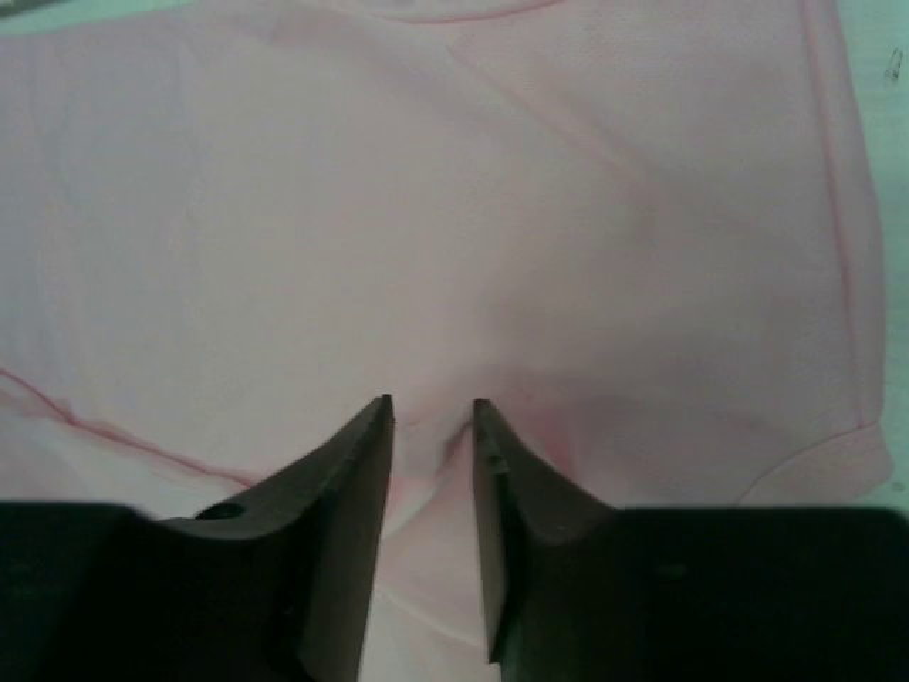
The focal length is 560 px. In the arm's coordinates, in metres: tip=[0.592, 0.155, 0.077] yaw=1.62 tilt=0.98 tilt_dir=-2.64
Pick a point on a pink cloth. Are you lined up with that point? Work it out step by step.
Pink cloth: at (585, 213)
Going straight down, the gripper lands at: (518, 393)
Gap right in the image: about 0.024 m
Gap up in the image: about 0.058 m
Image right, in the arm's axes = (cos(yaw), sin(yaw)) = (cos(1.62), sin(1.62)) = (-0.049, 0.999)
Image up, in the arm's axes = (-sin(yaw), cos(yaw)) = (-0.999, -0.049)
Move = gap right * image right + gap up * image up = 0.024 * (-0.049, 0.999) + 0.058 * (-0.999, -0.049) = (-0.059, 0.021) m
New position = tip + move = (0.592, 0.155) + (-0.059, 0.021) = (0.533, 0.176) m
Length of the move = sqrt((-0.059)^2 + 0.021^2) = 0.063 m
Lined up (within 0.02 m)? 0.063 >= 0.02, so no
